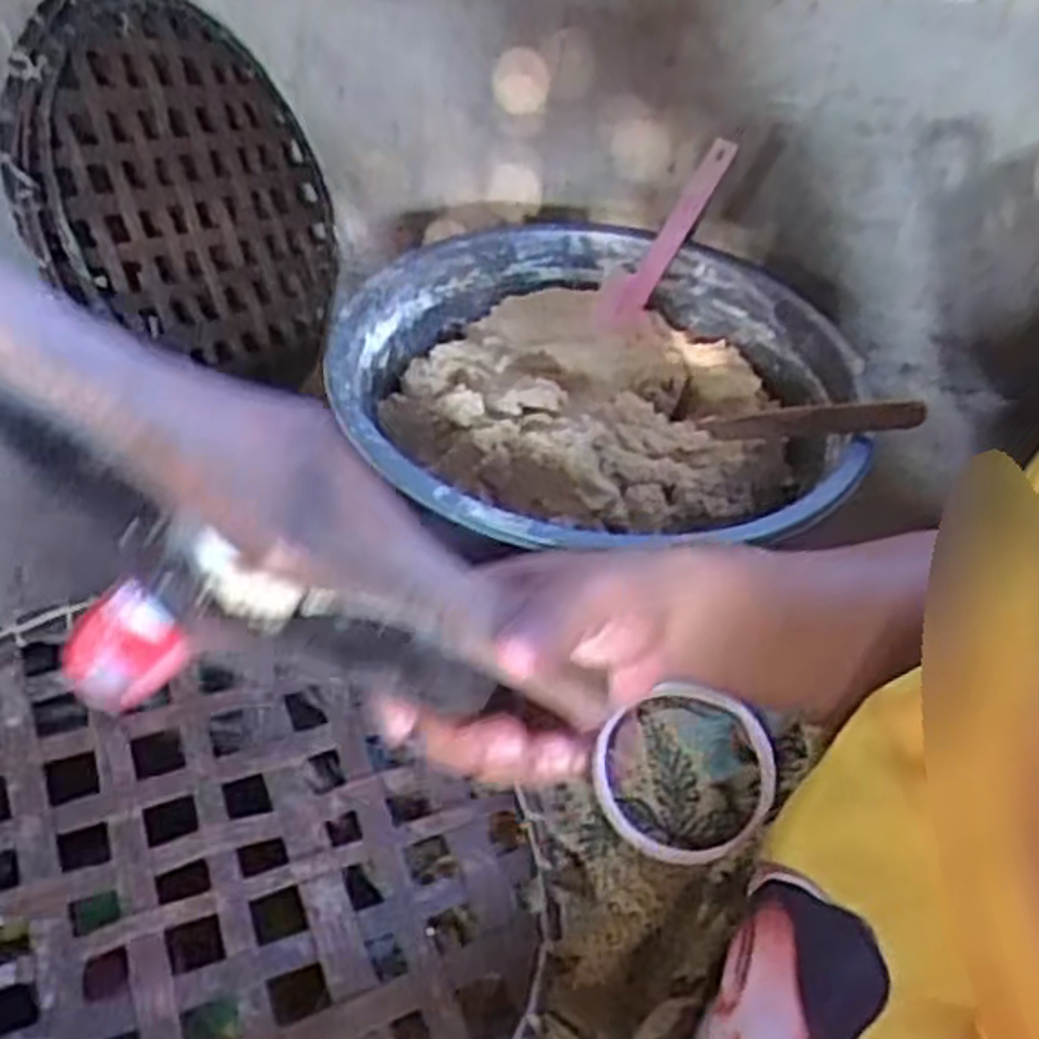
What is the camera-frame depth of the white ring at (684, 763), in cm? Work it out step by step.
Opposite edges: (589, 774), (778, 774)
Actual size across the view ≈ 9.1 cm
Apparent size = 778 - 589 = 189 px
Focal length ≈ 1100 px
Depth = focal length × actual size / apparent size = 1100 × 9.1 / 189 = 53.0 cm
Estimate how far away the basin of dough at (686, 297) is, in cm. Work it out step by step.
Opposite edges: (327, 393), (860, 377)
Actual size across the view ≈ 42.3 cm
Apparent size = √((860 - 327)² + (393 - 377)²) = 533 px
Depth = focal length × actual size / apparent size = 1100 × 42.3 / 533 = 87.3 cm
